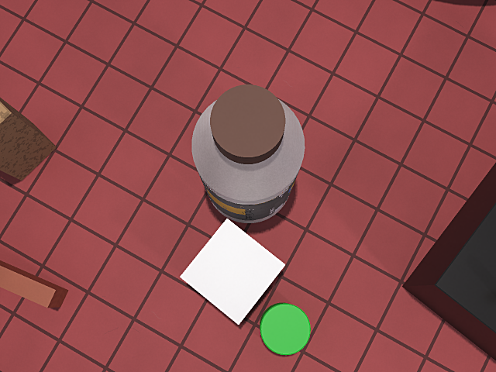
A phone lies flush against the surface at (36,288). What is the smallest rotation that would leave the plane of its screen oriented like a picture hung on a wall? About 90 deg.
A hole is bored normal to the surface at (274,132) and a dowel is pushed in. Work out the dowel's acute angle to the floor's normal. About 0 deg.
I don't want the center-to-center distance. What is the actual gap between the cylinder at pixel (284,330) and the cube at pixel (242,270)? About 0.008 meters.
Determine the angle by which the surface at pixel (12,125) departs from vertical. About 0 deg.
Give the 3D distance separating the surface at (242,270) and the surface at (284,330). About 0.039 meters.
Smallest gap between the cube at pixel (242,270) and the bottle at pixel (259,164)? About 0.004 meters.
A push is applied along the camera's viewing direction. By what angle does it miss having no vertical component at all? About 80 deg.
